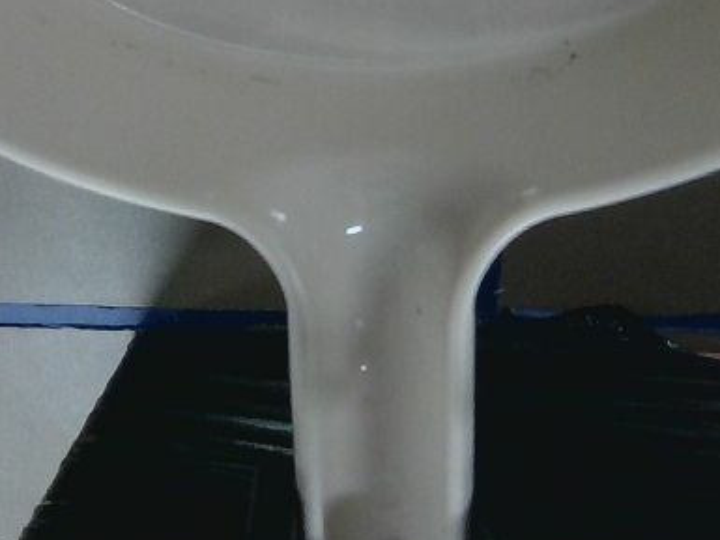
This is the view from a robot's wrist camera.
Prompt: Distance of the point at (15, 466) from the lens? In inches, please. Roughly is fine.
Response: It's 13 in away.

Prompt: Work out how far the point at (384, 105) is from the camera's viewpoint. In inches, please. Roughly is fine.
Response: It's about 7 in away.

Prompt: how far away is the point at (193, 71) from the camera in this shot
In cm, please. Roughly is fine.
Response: Approximately 18 cm.

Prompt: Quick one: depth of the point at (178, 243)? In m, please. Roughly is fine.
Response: Close to 0.26 m.

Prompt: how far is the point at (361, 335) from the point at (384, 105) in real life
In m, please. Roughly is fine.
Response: I get 0.05 m.

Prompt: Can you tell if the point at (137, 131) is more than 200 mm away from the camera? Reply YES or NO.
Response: NO

